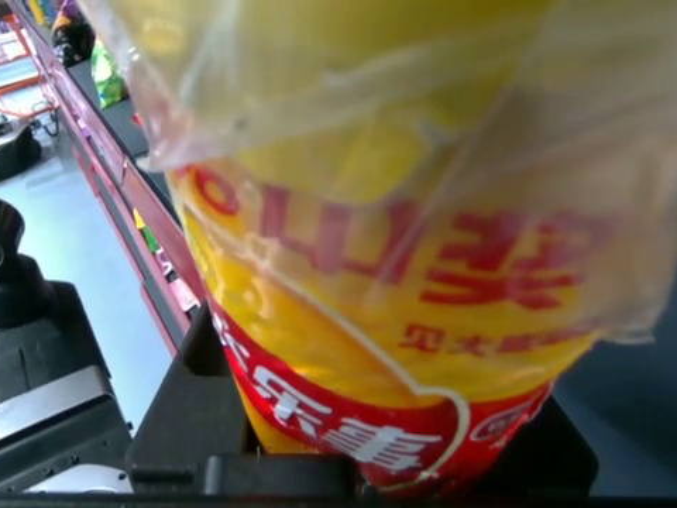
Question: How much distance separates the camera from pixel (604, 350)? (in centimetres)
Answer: 30.4

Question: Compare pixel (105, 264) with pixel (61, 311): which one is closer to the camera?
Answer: pixel (61, 311)

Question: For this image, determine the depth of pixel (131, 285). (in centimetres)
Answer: 176.2

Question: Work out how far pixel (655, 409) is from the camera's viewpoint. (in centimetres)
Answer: 27.1

